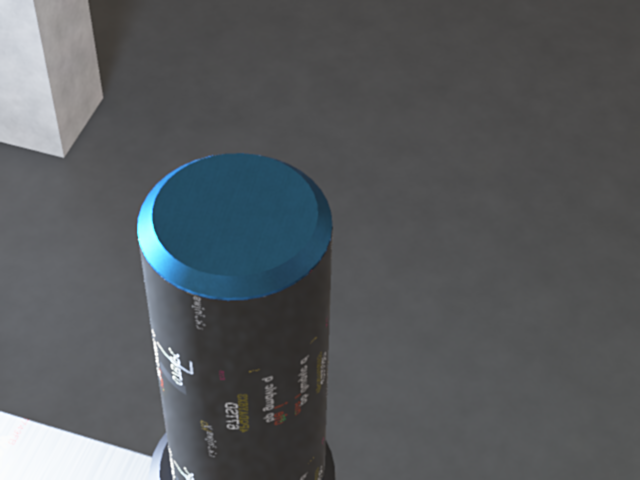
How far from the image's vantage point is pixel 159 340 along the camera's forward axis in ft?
1.18

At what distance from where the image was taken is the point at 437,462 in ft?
5.27

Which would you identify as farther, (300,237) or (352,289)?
(352,289)

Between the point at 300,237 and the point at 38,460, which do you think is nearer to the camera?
the point at 300,237

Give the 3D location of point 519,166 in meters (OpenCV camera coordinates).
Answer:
(0.311, -0.115, 1.959)

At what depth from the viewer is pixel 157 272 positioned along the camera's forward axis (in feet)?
1.09

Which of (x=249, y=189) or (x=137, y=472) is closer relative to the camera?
(x=249, y=189)

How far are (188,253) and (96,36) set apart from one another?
6.188 ft

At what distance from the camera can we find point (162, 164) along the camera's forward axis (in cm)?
195.1

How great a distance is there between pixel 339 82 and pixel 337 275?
0.41m

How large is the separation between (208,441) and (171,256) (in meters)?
0.08

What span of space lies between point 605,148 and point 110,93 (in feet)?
2.64

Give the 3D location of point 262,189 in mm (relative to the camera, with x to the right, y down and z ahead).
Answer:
(-16, -14, 345)

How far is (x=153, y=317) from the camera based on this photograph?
355 mm

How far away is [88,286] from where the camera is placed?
1789 millimetres

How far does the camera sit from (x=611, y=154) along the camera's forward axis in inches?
77.93

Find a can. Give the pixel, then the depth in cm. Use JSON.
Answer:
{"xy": [240, 316], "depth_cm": 33.1}

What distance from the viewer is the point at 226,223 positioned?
337 millimetres
